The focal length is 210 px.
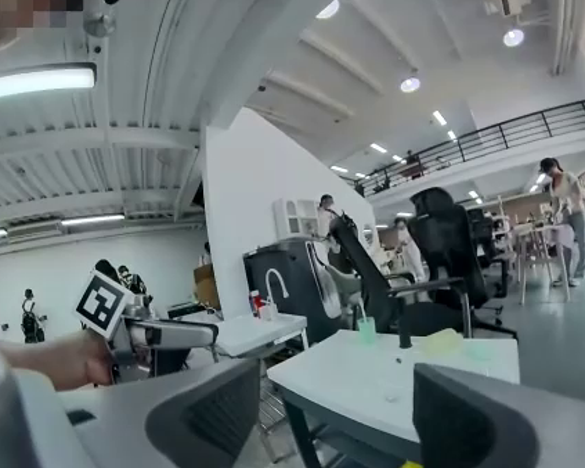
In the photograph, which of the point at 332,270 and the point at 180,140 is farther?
the point at 180,140

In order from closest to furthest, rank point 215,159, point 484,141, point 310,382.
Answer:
1. point 310,382
2. point 215,159
3. point 484,141

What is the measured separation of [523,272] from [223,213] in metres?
2.99

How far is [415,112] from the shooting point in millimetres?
5351

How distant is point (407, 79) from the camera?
4.23 meters

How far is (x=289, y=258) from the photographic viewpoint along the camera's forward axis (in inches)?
67.31

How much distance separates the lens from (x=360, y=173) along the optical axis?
7880 millimetres

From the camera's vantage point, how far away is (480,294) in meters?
0.88

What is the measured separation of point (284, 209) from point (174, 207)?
91.87 inches

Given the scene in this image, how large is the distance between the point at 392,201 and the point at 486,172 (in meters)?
2.95

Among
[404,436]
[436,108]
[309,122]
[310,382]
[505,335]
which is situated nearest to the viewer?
[404,436]

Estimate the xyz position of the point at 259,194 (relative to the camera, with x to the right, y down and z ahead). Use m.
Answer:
(-0.489, -0.576, 3.086)

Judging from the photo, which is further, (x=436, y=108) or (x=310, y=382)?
(x=436, y=108)

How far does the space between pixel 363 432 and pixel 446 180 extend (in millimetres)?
6389

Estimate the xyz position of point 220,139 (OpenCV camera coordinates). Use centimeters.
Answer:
(-76.1, -98.2, 211.0)

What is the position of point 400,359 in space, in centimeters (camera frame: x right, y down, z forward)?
(32.2, 38.5, 51.0)

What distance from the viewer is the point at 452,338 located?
471 mm

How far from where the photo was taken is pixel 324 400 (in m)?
0.41

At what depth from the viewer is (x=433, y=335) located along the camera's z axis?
0.53 m

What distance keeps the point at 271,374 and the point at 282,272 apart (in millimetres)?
1103

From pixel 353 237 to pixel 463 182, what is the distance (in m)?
5.98

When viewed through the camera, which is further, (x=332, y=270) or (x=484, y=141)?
(x=484, y=141)

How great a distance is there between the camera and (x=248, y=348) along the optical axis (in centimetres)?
95.9
